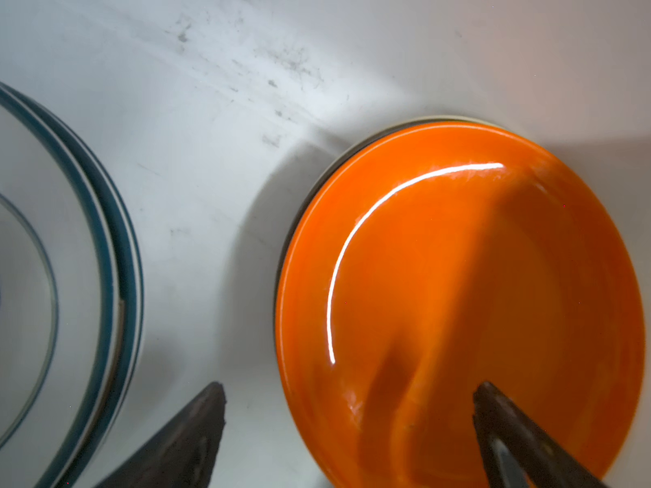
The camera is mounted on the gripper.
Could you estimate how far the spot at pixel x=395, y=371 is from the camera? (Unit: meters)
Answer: About 0.126 meters.
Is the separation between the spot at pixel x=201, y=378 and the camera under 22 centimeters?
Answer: Yes.
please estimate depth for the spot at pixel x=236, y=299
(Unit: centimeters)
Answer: About 13.2 centimeters.
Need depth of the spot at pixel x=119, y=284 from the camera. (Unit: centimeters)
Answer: About 10.8 centimeters.
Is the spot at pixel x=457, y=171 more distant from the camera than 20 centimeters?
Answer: No.
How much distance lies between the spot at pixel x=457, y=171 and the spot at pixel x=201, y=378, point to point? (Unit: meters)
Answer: About 0.146 meters.
